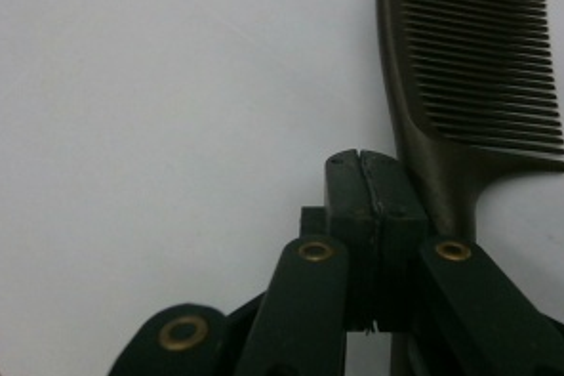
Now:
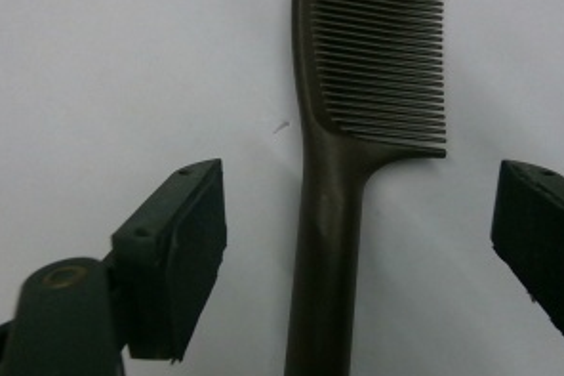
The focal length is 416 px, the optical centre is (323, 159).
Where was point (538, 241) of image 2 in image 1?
on the gripper
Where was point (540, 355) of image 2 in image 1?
out of view
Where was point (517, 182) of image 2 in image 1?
on the gripper
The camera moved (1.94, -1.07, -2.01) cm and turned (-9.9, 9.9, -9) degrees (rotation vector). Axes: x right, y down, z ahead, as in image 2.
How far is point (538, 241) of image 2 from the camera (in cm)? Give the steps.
Match in image 1: it moves with the camera, so can't triangulate
Estimated depth ≈ 8.2 cm
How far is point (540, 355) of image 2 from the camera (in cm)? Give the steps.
Match in image 1: out of view, so can't triangulate
Estimated depth ≈ 13.3 cm
